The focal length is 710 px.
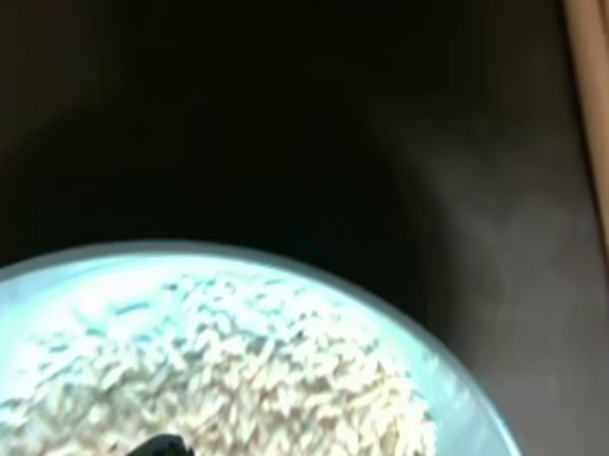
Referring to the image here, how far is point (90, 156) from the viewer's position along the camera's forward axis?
0.147m

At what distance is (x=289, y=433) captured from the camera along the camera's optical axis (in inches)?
5.91

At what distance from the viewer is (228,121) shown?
14.5cm

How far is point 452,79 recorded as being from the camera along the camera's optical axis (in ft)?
0.470

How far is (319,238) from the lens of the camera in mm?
149

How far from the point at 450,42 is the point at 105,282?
0.083 metres

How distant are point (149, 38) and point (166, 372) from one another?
6.6 centimetres

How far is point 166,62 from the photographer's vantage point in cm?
14.3

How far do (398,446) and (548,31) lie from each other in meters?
0.092

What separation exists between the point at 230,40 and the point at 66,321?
63 millimetres

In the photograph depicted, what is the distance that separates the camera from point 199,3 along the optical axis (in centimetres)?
14.1

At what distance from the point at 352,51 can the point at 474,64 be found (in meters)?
0.025

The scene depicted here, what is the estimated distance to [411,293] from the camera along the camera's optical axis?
0.496 ft

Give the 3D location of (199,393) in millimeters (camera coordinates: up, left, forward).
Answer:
(-34, 20, 150)

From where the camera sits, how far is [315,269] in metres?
0.140

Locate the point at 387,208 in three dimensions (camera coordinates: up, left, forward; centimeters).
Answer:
(0.4, -1.8, 14.7)

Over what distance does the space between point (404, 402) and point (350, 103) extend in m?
0.063

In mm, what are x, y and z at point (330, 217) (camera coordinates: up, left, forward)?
(2, -6, 148)
